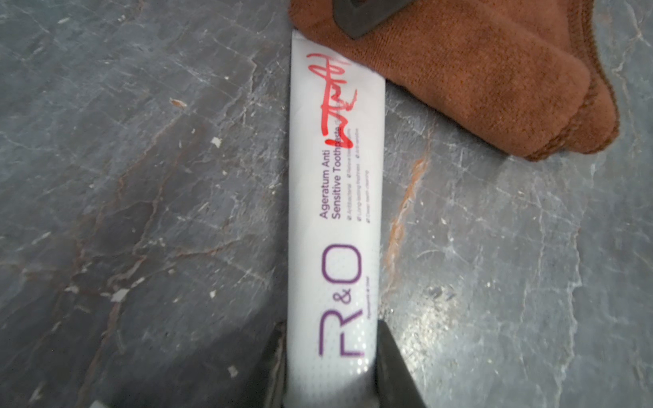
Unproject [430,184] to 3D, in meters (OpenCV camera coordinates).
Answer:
(0.049, -0.009, 0.124)

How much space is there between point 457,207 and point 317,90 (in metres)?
0.08

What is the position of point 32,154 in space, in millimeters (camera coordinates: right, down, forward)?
(-114, -18, 104)

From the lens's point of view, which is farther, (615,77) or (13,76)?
(615,77)

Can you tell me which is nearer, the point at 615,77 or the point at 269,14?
the point at 269,14

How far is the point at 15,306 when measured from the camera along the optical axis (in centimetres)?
9.1

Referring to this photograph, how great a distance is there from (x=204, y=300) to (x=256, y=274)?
2.0 cm

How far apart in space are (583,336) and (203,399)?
15.1 centimetres

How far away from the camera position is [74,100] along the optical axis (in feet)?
0.37

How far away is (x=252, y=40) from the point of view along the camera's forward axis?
0.13 meters

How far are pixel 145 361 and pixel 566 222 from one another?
184 millimetres

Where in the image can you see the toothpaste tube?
[332, 207]

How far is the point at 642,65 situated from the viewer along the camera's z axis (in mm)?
169

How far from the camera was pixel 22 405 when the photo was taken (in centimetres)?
8.5

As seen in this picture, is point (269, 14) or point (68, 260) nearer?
point (68, 260)

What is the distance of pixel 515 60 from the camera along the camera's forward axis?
108mm

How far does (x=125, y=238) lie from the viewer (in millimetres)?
101

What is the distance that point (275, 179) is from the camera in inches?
4.50
